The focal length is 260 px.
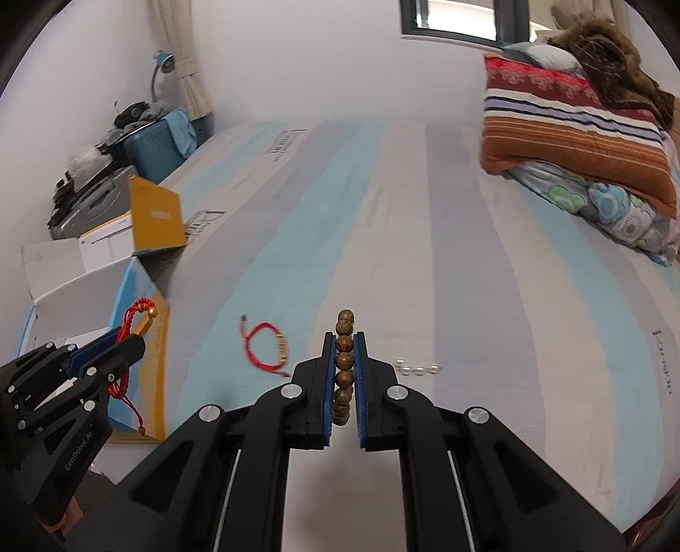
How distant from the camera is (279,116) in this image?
3.450 ft

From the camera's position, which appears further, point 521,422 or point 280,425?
point 521,422

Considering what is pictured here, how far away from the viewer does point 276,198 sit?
0.605 m

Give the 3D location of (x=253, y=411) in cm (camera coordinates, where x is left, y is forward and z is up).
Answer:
(2.7, 6.4, -3.9)

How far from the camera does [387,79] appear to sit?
2.816 feet

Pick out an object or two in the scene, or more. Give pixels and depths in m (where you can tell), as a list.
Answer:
- bed [425, 255]: 0.427 m
- brown wooden bead bracelet [344, 361]

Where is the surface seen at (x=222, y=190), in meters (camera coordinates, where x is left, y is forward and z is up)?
(0.371, 0.685, 0.254)

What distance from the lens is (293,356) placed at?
0.300 meters

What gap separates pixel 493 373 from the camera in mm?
265

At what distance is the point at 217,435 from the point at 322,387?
3.8 cm

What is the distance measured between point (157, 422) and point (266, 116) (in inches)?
50.34

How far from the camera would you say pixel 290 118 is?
3.440 feet

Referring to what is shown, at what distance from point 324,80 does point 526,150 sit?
862mm

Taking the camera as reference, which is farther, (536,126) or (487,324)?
(536,126)

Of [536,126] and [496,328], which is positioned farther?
[536,126]

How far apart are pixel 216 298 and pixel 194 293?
52 mm

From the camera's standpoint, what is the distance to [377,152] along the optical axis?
2.518ft

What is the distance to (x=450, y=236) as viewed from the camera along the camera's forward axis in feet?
1.524
